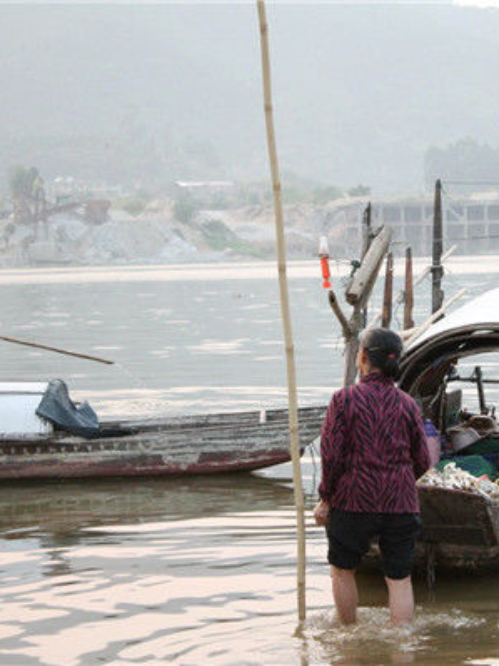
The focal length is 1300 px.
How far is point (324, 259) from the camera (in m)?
7.518
